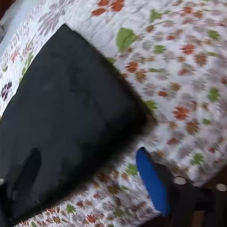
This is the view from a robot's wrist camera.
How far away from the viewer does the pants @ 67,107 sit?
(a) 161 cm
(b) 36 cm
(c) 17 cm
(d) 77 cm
c
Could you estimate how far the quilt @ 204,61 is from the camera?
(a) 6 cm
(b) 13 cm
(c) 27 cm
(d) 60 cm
b
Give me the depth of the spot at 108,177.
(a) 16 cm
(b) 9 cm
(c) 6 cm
a
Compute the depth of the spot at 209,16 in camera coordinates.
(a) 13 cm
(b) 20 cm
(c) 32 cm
a
